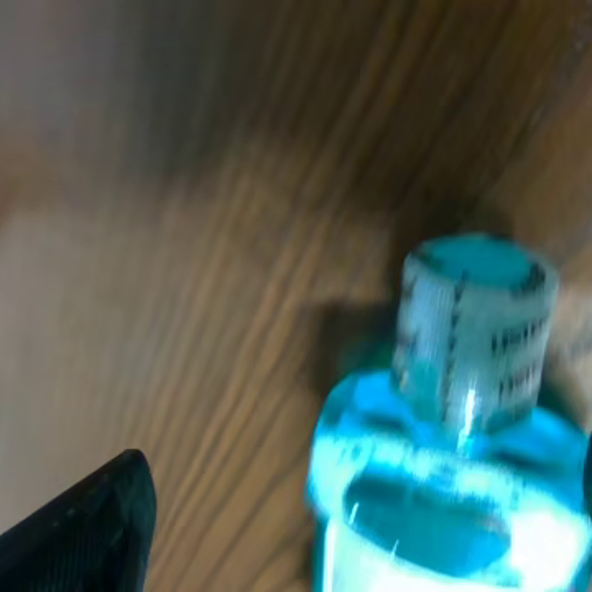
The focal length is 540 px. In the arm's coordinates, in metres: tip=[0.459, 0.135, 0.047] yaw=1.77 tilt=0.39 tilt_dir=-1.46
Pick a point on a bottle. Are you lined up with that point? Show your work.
Bottle: pixel (446, 485)
Spot straight below the gripper: (397, 415)
Gap right in the image: about 0.012 m
Gap up in the image: about -0.014 m
Image right, in the arm's axes = (cos(yaw), sin(yaw)) = (cos(1.77), sin(1.77)) = (-0.198, 0.980)
Image up, in the arm's axes = (-sin(yaw), cos(yaw)) = (-0.980, -0.198)
Move = gap right * image right + gap up * image up = 0.012 * (-0.198, 0.980) + (-0.014) * (-0.980, -0.198) = (0.011, 0.015) m
Goal = tip + move = (0.459, 0.135) + (0.011, 0.015) = (0.470, 0.150) m
Distance to move = sqrt(0.011^2 + 0.015^2) = 0.019 m
Lined up (within 0.02 m)? 0.019 < 0.02, so yes
